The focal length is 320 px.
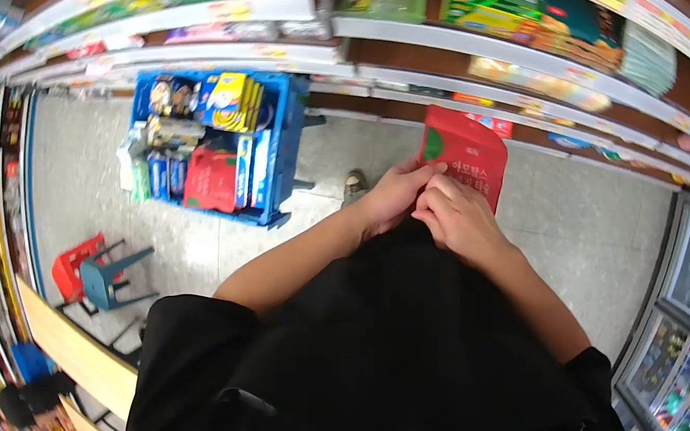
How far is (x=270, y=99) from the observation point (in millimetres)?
937

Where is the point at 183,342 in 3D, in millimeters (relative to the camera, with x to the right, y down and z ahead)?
(-178, 143, 301)

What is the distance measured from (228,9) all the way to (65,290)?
8.244 feet

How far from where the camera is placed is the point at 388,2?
37.8cm

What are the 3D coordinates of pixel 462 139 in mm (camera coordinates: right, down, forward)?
(171, -110, 433)

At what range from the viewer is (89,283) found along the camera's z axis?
1.582 meters

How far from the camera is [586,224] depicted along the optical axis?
142.3 centimetres

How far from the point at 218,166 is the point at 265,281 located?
572 mm

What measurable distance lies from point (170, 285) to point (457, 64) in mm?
2246

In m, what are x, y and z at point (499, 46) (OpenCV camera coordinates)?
(0.234, -0.253, 0.390)

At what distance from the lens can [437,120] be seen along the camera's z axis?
0.435m

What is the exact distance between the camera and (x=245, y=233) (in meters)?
1.708

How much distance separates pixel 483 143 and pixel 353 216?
22.7 cm

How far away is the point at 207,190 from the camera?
2.726ft

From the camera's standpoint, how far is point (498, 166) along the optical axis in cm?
45.3

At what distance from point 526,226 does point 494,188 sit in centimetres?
122.2

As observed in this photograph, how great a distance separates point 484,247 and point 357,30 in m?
0.368

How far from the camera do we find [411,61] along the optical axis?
0.631 meters
